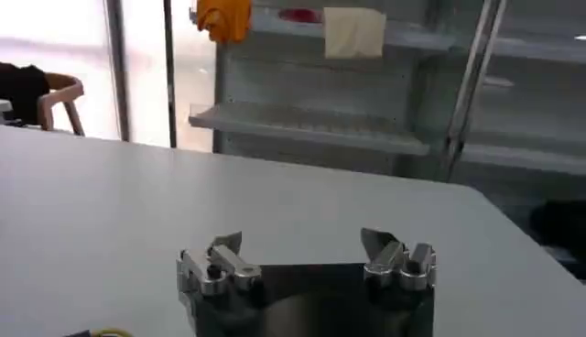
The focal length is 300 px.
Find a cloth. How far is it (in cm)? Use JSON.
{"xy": [354, 25], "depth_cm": 99.3}
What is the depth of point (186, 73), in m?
1.702
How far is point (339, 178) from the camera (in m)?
0.558
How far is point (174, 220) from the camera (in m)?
0.375
